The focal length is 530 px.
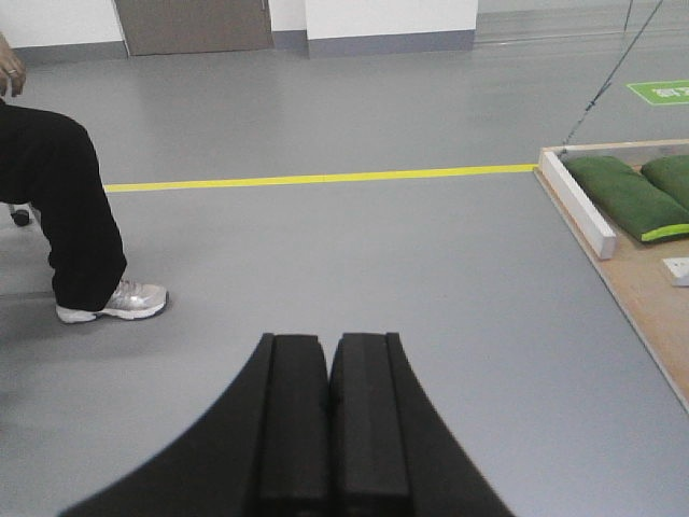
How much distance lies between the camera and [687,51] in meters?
2.842

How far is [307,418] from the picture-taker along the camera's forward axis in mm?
111

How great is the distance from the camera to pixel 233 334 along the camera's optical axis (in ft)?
4.457

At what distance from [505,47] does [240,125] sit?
5.389ft

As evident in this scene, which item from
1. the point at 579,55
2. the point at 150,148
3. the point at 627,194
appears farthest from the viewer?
the point at 579,55

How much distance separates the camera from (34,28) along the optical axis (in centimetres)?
339.3

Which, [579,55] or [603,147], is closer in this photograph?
[603,147]

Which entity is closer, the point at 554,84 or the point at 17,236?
the point at 17,236

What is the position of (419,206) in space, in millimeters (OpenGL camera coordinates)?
(294, 92, -1790)

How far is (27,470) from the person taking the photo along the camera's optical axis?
108.3 centimetres

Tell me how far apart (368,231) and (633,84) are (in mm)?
1689

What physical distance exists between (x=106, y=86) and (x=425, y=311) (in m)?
2.476

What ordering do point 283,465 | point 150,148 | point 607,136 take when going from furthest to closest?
1. point 150,148
2. point 607,136
3. point 283,465

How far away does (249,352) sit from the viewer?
1282 millimetres

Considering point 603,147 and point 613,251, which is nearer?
point 613,251

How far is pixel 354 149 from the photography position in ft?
7.137

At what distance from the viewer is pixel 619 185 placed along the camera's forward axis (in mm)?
1624

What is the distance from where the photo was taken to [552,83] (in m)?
2.592

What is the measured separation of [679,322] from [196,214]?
144.0cm

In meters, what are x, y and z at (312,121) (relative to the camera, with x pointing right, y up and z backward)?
(-0.087, 0.514, -2.435)

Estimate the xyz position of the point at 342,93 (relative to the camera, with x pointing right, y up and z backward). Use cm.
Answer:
(5.6, 70.9, -269.0)

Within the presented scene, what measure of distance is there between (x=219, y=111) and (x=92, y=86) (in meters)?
0.952

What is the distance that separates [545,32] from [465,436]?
283.5 centimetres
